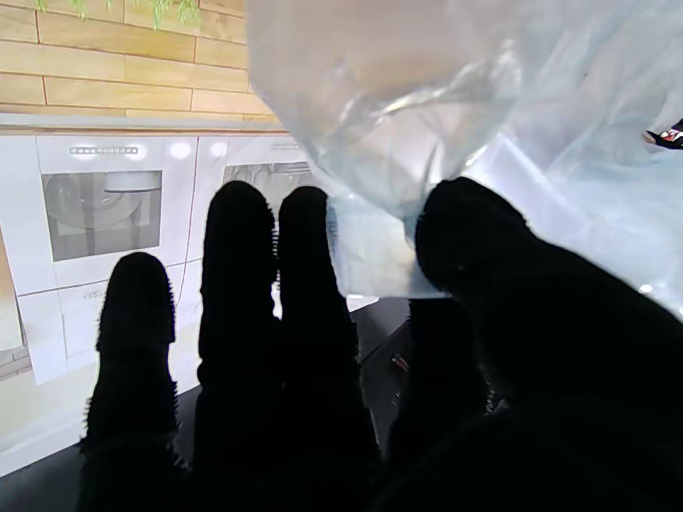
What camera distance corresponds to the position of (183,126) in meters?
0.472

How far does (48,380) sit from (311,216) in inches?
26.19

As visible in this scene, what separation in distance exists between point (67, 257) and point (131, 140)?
175mm

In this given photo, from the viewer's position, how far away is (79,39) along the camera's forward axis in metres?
0.352

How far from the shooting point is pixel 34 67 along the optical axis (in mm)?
341

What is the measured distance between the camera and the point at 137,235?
0.518 m

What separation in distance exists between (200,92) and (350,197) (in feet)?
1.433

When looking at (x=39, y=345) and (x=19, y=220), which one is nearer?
(x=19, y=220)

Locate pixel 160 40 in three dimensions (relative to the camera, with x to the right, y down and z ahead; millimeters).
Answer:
(-195, -233, 401)

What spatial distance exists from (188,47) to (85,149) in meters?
0.163

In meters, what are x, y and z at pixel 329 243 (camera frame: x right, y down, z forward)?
(-0.004, -0.004, 0.111)

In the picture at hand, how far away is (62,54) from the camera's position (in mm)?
350

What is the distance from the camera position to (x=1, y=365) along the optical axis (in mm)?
496

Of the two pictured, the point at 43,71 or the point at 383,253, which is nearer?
the point at 383,253

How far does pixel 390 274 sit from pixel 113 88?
16.84 inches

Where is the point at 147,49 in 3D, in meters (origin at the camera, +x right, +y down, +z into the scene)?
(-0.208, -0.221, 0.397)

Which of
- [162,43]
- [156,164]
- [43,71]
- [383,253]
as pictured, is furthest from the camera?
[156,164]

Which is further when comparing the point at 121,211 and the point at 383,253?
the point at 121,211

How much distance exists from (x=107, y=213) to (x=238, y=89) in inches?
9.22

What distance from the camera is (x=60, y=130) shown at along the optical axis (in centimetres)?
38.5

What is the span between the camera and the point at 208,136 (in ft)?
1.656

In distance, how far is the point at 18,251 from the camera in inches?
16.73

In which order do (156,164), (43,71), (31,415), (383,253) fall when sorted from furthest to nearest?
1. (31,415)
2. (156,164)
3. (43,71)
4. (383,253)
